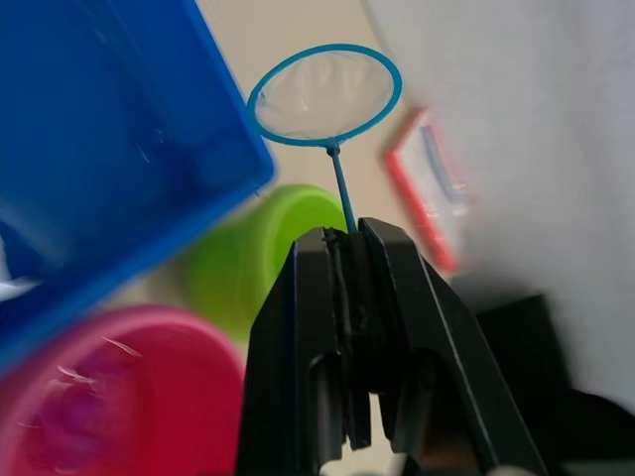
Straight-line distance, the surface at <141, 420> to the surface at <7, 162>? Roughly is fine. Don't use digits. one hundred fifty-four millimetres
What is the range offset of the surface at <456, 206> behind the surface at <382, 298>? Roughly is fine. Don't use digits. six hundred nine millimetres
Quick one: the surface at <276, 221> or the surface at <464, 96>, which is farther out from the camera? the surface at <464, 96>
Which is farther away in this picture, the surface at <7, 162> or the surface at <299, 292>? the surface at <7, 162>
I want to know how far the surface at <382, 298> is from the surface at <456, 206>. Roughly is fine. Don't use digits. six hundred fifty-four millimetres
The surface at <141, 420> is less than 100 millimetres from camera, true? True or false? false
